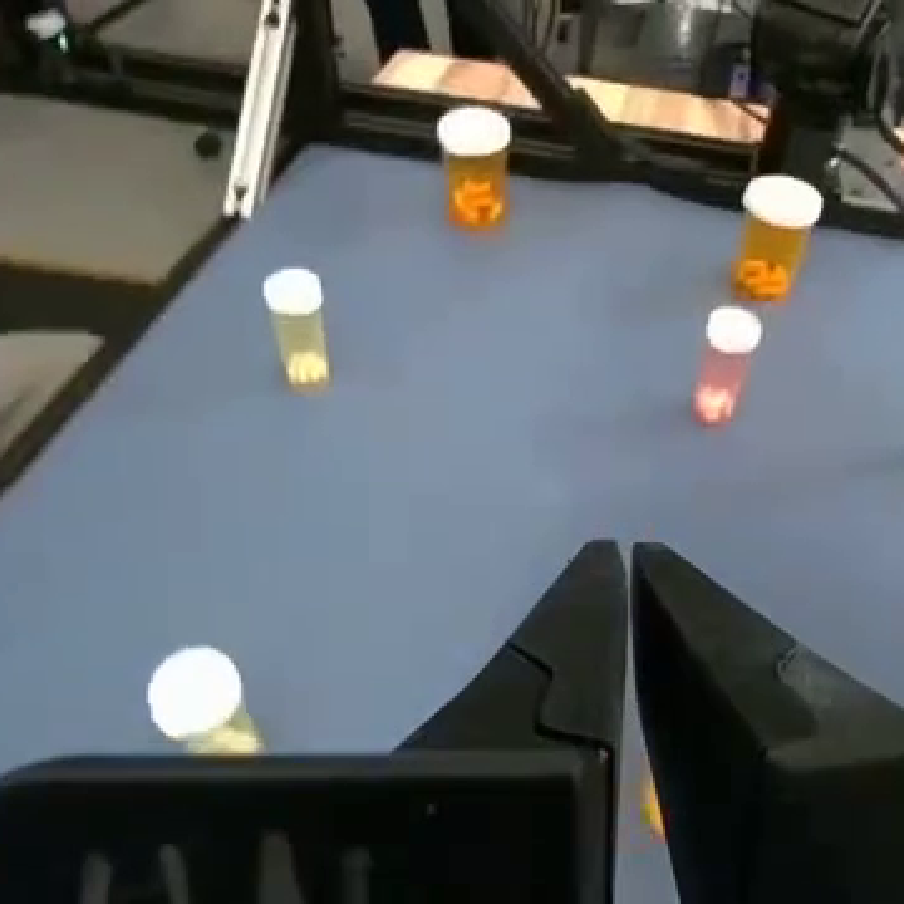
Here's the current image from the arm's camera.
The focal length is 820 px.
<question>Is the small pink bottle on the left or right of the gripper as seen in the photo?</question>
<answer>right</answer>
